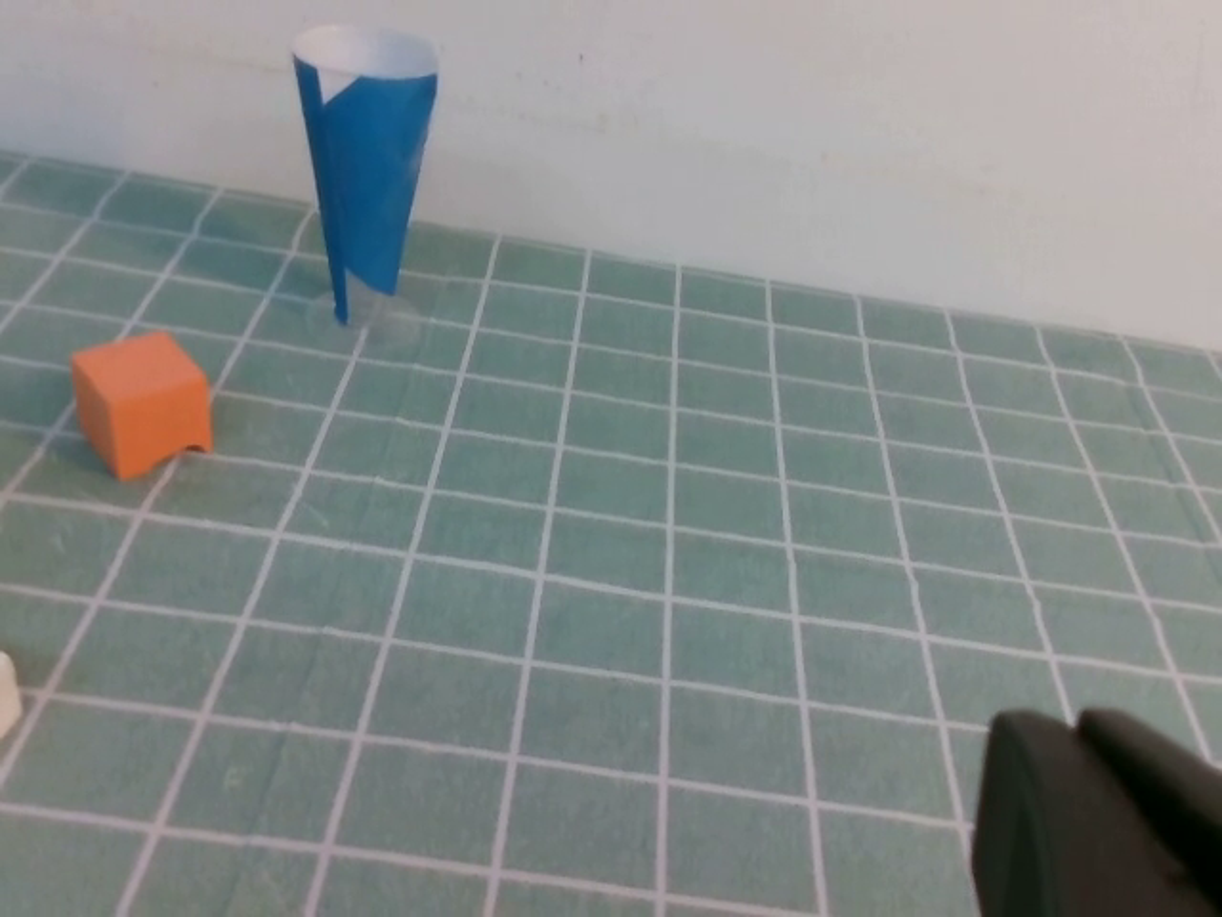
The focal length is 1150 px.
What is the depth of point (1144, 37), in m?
0.543
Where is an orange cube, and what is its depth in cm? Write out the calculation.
Position in the image: (140, 402)
Opposite edges: (81, 423), (206, 381)
Span in pixels = √((206 - 81)² + (423 - 381)²) = 132 px
Actual span ≈ 4.9 cm
Depth = focal length · actual span / span in pixels = 1150 · 4.9 / 132 = 42.7 cm
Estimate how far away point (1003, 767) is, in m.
0.107
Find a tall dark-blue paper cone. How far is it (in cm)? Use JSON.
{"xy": [365, 161], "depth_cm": 48.4}
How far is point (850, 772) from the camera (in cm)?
39.6
